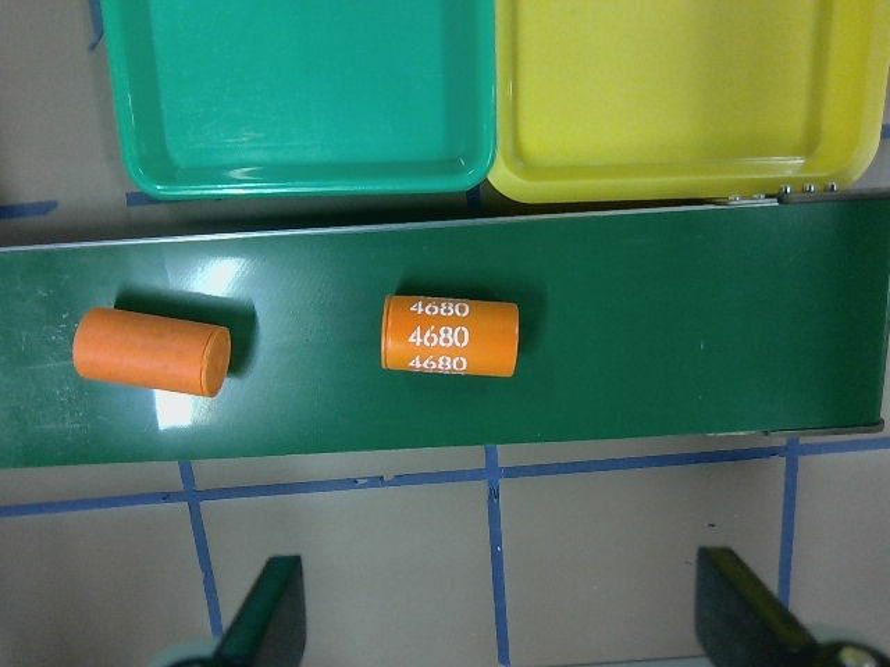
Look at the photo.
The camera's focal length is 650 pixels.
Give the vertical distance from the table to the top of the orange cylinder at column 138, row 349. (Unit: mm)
Approximately 97 mm
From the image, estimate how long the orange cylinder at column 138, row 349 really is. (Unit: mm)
Approximately 90 mm
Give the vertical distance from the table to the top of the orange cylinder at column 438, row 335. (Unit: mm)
Approximately 99 mm
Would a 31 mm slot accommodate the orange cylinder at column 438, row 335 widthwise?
No
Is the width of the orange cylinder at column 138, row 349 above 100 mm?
No
